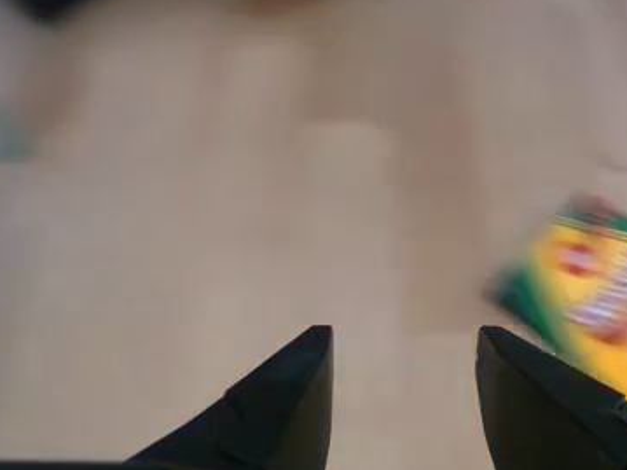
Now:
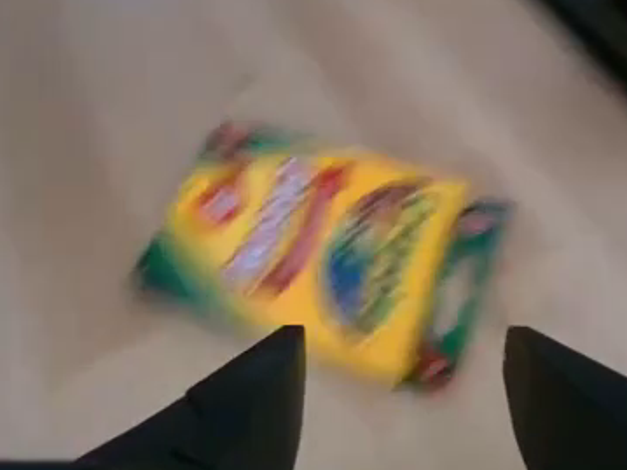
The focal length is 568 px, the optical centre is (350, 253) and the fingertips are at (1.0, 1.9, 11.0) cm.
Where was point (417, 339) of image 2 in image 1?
out of view
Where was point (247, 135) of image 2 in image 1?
[611, 214]
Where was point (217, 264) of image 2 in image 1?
[564, 303]
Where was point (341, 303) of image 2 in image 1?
out of view
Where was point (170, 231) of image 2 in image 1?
[529, 264]
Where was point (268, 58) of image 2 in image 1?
out of view
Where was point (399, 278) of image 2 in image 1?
out of view
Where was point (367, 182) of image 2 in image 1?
out of view
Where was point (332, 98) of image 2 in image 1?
out of view
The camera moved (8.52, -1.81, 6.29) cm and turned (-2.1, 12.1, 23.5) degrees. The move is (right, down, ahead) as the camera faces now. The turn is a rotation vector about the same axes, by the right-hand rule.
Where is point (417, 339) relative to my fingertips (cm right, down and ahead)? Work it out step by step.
Same point in image 1: out of view, so can't triangulate
Depth by eye ≈ 17.3 cm
Right of the camera = (x − centre x) × depth / focal length = (417 − 350) × 17.3 / 568 = 2.0 cm
Down from the camera = (y − centre y) × depth / focal length = (339 − 253) × 17.3 / 568 = 2.6 cm
Offset = (right, down, depth) − fingertips = (2.0, 2.6, 17.3) − (1.0, 1.9, 11.0) = (1.0, 0.7, 6.3) cm
If I closed now, would that point be between the fingertips? no
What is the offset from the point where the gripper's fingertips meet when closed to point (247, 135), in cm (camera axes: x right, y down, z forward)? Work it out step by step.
Same point in image 1: (611, 214)
Lens distortion: small
Corrected for the turn = (611, 214) rotated by (2.1, -12.1, -23.5) degrees = (443, 125)
Parallax in x = 443 − 247 = 196 px
Pixels from centre = 443 − 350 = 93 px
Depth = (focal length × move right − pixels from centre × move ahead) / parallax = (568 × 8.52 − 93 × 6.29) / 196 = (4839.36 − 584.97) / 196 = 4254.39 / 196 = 21.7 cm
Right of the camera = (x − centre x) × depth / focal length = (247 − 350) × 21.7 / 568 = -3.9 cm
Down from the camera = (y − centre y) × depth / focal length = (135 − 253) × 21.7 / 568 = -4.5 cm
Offset = (right, down, depth) − fingertips = (-3.9, -4.5, 21.7) − (1.0, 1.9, 11.0) = (-4.9, -6.4, 10.7) cm
If I closed now, would that point be between the fingertips? no
